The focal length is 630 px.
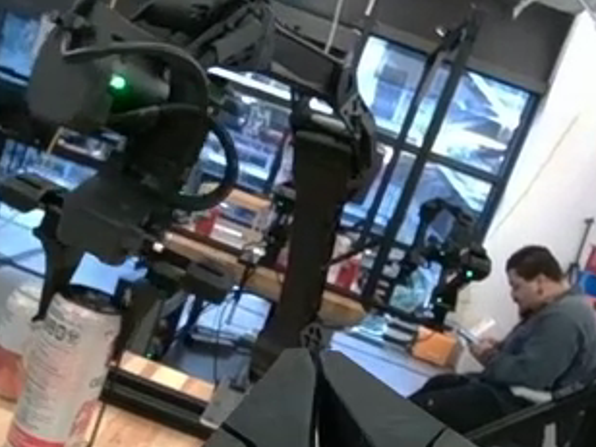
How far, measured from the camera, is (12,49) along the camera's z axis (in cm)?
452.9

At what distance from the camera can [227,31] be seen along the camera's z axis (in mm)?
434

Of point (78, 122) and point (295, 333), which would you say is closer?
point (78, 122)

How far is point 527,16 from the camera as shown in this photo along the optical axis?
4597 mm

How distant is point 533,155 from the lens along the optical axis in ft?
14.486

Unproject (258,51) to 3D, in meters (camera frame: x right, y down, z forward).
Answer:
(-0.030, -0.126, 0.470)

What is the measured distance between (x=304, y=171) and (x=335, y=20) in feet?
13.677

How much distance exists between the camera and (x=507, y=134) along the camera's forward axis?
4.545m

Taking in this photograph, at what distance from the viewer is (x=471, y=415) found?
222.8 centimetres

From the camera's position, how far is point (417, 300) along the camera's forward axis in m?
2.856

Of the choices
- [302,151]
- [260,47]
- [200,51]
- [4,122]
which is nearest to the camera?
[200,51]

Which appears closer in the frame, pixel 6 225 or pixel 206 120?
pixel 206 120

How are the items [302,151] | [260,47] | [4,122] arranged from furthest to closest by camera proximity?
[4,122] > [302,151] > [260,47]

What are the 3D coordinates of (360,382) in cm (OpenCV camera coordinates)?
(0.9, 2.3, 9.0)

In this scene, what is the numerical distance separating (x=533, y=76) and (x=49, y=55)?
15.291ft

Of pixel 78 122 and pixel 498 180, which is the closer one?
pixel 78 122

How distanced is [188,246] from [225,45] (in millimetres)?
1771

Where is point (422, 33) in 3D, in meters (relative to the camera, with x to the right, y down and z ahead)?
(0.872, -1.336, 4.613)

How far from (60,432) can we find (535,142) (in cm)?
439.7

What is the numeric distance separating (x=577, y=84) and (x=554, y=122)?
0.291 metres

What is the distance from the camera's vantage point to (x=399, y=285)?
9.385 ft

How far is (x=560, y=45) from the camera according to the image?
4575mm

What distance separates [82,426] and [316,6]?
445.5cm
